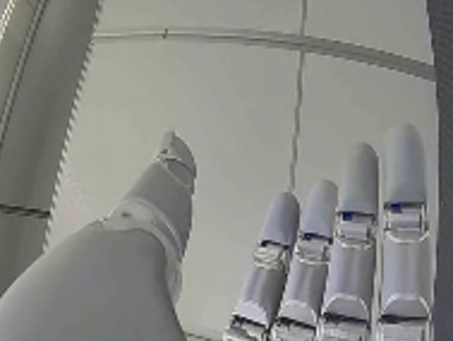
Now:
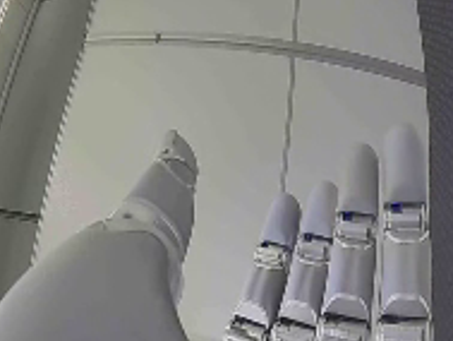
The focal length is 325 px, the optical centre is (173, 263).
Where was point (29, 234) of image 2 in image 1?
[39, 232]
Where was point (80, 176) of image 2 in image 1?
[90, 172]
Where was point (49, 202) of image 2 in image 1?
[58, 200]
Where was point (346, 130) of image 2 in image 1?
[355, 124]
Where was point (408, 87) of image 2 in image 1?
[417, 81]
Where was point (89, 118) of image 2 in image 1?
[99, 114]
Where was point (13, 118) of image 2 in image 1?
[21, 115]
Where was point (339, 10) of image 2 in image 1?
[346, 4]
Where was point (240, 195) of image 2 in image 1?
[250, 189]
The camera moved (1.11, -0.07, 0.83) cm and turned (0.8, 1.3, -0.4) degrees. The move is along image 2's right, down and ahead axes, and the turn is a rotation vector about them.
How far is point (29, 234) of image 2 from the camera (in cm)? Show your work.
Same point in image 1: (39, 232)
Lens distortion: too large to triangulate
Depth ~ 162.2 cm
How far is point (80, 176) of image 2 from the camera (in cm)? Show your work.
Same point in image 1: (90, 172)
Lens distortion: too large to triangulate
Depth ~ 119.3 cm
